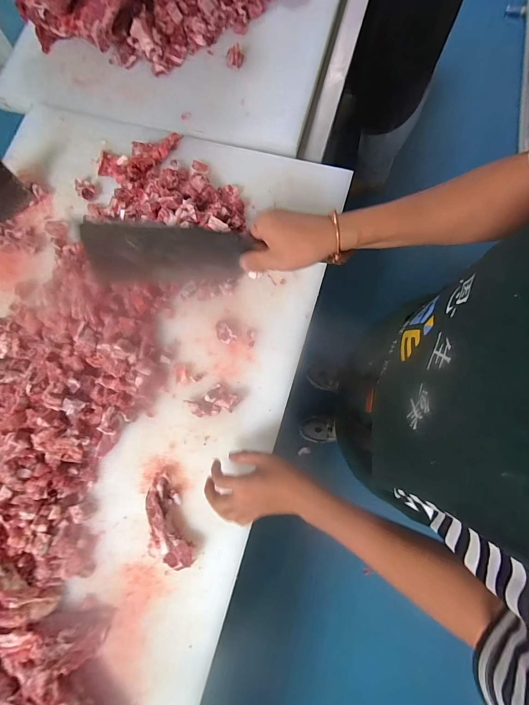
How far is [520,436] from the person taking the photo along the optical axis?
0.18m

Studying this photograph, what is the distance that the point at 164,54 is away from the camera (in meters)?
0.73

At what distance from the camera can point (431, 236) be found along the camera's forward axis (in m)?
0.38

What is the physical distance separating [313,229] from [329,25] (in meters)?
0.78

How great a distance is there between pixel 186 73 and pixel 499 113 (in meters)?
1.88

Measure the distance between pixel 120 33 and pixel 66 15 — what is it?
0.343ft

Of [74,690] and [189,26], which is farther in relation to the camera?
[189,26]

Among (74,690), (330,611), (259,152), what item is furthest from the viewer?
(330,611)

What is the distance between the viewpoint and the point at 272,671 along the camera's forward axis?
1.28 m

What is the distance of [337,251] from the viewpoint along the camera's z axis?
38.4 cm

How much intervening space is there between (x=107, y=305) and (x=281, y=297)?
1.060 feet

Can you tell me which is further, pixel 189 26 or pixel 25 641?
pixel 189 26

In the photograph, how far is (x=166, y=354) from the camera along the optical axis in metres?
0.60

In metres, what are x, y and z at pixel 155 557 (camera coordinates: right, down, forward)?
(-0.178, 0.334, 0.515)

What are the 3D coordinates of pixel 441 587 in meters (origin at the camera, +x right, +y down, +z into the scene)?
(0.184, 0.243, 0.327)

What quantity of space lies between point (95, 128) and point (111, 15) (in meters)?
0.22

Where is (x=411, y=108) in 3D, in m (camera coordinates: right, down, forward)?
(0.546, -0.909, 1.175)

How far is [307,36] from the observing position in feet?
2.55

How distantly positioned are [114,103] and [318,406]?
1.14 m

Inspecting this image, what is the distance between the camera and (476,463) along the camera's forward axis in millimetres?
206

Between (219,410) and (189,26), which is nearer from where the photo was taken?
(219,410)

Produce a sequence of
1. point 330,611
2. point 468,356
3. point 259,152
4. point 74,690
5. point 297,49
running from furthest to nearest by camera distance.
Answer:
point 330,611
point 297,49
point 259,152
point 74,690
point 468,356

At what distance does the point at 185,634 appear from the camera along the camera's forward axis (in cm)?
50.3
